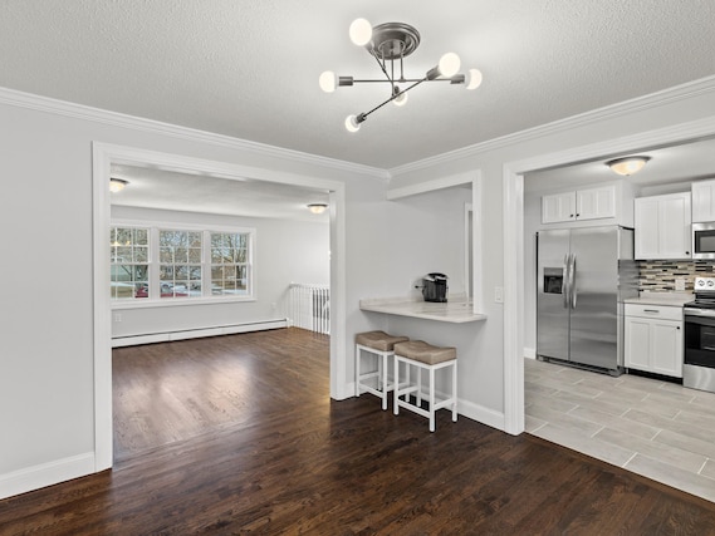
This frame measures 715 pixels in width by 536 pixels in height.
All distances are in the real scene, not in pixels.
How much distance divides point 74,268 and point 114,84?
1.17m

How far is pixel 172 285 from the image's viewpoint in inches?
285

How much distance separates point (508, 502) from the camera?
89.3 inches

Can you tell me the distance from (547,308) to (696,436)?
2.28 meters

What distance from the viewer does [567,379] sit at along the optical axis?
14.6 ft

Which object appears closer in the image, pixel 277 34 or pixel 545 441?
pixel 277 34

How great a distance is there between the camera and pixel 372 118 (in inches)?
107

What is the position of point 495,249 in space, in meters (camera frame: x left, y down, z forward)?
(-1.13, -0.15, 3.22)

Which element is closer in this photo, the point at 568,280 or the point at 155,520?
the point at 155,520

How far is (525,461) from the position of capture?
2.72 meters

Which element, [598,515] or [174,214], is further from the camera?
[174,214]

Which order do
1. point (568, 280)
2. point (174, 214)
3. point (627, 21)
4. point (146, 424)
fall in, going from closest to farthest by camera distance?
1. point (627, 21)
2. point (146, 424)
3. point (568, 280)
4. point (174, 214)

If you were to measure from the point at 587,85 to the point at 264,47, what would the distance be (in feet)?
5.78

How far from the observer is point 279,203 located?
255 inches

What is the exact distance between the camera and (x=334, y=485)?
8.05ft

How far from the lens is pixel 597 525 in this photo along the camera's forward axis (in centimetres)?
207

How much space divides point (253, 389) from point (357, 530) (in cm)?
252

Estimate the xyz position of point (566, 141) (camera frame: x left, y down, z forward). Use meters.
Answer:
(-1.48, -0.90, 2.80)

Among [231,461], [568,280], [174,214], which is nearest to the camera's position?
[231,461]

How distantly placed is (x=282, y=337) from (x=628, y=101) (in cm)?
623

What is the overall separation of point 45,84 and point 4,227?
0.86 metres

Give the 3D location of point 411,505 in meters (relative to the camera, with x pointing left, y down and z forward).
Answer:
(-0.31, 1.35, 2.25)

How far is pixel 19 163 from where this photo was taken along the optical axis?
2369mm
